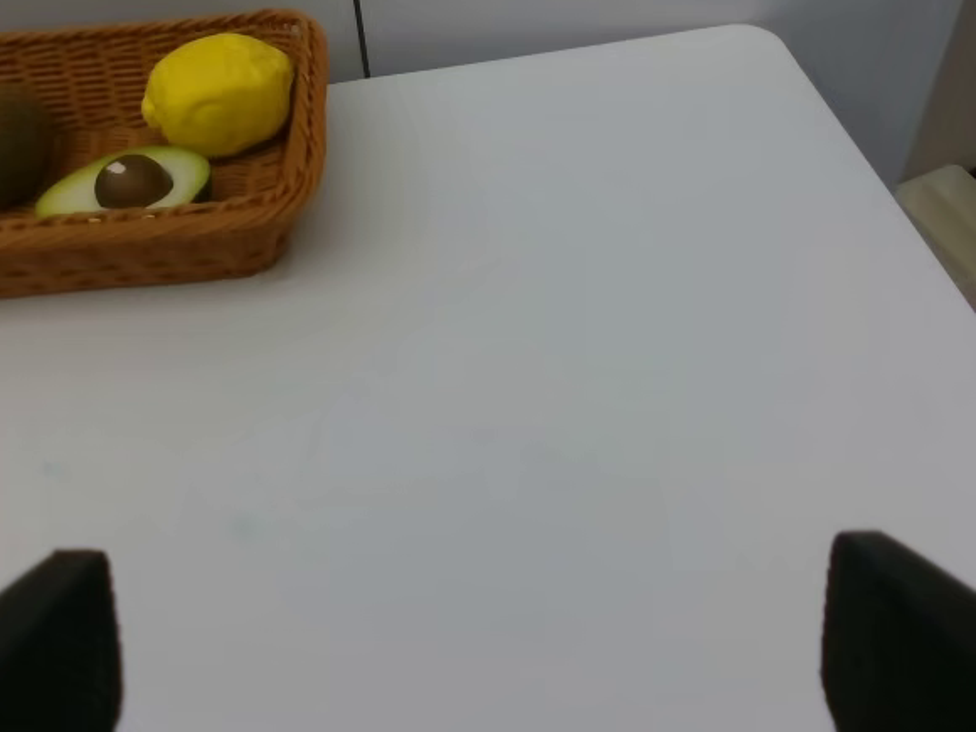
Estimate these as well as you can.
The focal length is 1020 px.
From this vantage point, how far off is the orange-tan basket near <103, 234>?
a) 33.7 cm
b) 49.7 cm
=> b)
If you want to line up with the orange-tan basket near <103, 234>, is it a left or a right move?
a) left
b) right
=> a)
